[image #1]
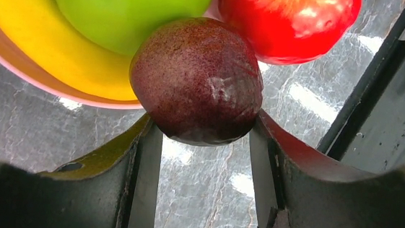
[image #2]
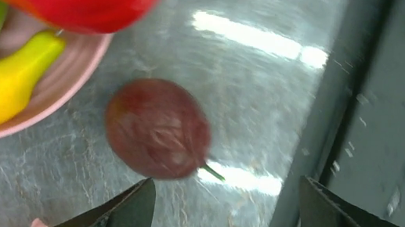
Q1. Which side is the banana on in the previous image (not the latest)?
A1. left

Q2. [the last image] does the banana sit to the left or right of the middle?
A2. left

